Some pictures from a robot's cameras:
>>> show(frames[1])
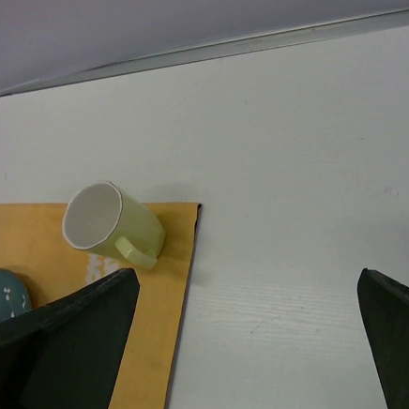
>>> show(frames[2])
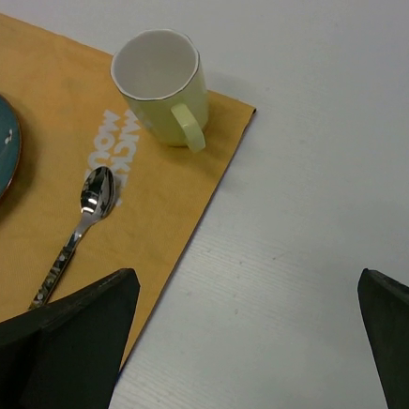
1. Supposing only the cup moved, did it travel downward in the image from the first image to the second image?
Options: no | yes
no
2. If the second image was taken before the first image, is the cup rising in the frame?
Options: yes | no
no
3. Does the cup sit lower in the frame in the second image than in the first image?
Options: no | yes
no
